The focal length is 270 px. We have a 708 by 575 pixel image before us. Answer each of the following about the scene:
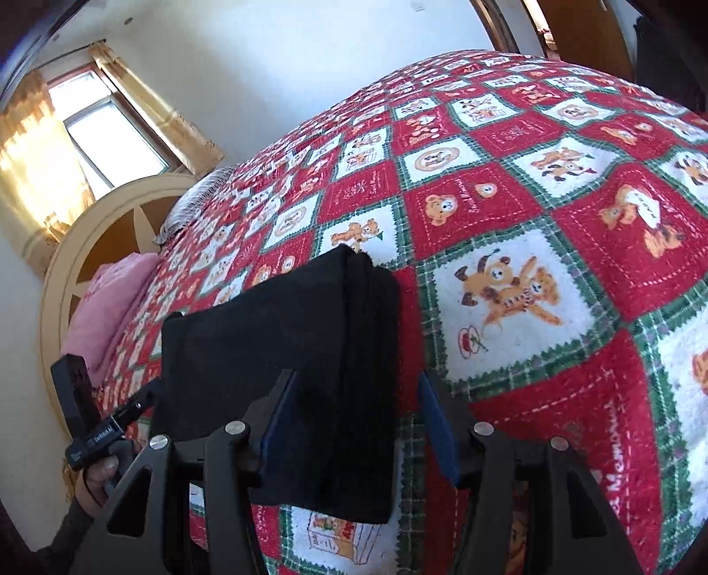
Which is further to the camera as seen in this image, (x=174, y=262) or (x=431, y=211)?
(x=174, y=262)

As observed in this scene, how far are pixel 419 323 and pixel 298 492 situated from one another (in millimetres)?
107

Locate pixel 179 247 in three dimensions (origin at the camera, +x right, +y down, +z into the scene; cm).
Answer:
(-64.1, -20.7, 81.9)

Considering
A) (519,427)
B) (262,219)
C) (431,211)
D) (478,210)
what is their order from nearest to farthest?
(519,427)
(478,210)
(431,211)
(262,219)

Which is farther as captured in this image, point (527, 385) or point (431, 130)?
point (431, 130)

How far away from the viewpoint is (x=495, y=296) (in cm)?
12.4

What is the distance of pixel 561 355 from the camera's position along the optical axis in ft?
0.275

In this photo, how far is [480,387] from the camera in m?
0.103

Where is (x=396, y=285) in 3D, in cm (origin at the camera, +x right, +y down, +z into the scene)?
(2.4, -1.2, 16.3)

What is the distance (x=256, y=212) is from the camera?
48.9 cm

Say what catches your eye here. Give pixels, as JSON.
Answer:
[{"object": "pants", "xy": [283, 354]}]

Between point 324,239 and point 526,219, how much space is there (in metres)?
0.179

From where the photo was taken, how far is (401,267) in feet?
0.587

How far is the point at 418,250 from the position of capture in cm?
18.0

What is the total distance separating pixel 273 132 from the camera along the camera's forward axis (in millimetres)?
1984

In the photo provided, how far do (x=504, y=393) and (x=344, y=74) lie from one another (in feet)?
7.852

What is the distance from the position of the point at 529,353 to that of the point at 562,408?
29mm

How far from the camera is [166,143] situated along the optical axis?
4.440 ft
